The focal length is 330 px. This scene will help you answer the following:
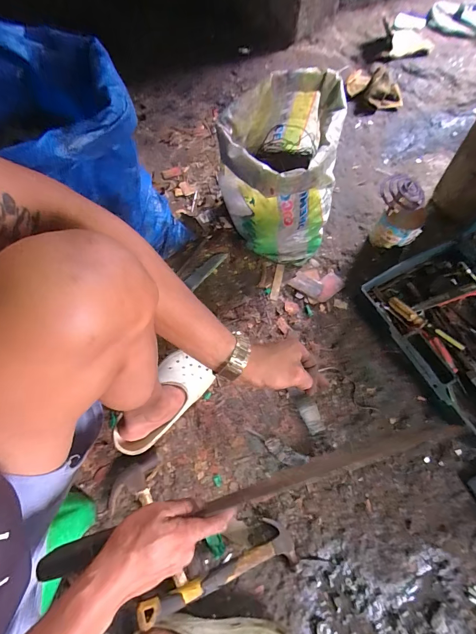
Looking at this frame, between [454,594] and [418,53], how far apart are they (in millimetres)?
1649

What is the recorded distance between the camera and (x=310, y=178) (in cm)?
62.0

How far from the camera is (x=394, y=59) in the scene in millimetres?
1221

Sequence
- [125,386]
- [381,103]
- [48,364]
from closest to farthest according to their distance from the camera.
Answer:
[48,364]
[125,386]
[381,103]

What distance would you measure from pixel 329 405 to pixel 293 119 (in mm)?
692

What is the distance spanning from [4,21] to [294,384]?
2.368ft

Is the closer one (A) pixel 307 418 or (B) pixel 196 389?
(A) pixel 307 418

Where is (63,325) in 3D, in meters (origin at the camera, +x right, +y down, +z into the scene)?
(-0.109, 0.005, 0.206)

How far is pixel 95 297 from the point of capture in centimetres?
21.2

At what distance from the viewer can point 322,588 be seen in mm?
600

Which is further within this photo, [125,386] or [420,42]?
[420,42]

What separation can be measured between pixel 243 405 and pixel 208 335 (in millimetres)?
391

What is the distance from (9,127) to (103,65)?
0.286 m

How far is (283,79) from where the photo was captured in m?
0.685

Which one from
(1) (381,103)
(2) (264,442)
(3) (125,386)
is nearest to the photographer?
(3) (125,386)

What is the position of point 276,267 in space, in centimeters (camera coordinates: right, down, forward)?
(10.0, -12.9, 85.8)

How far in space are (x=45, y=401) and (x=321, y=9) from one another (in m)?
1.575

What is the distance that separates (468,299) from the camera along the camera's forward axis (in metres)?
0.769

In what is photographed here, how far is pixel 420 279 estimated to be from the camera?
828mm

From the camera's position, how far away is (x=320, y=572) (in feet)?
1.994

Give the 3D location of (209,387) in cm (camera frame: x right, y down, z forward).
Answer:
(-6.2, 15.7, 72.6)

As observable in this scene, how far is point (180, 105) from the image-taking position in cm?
110.3

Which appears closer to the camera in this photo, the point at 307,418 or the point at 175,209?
the point at 307,418
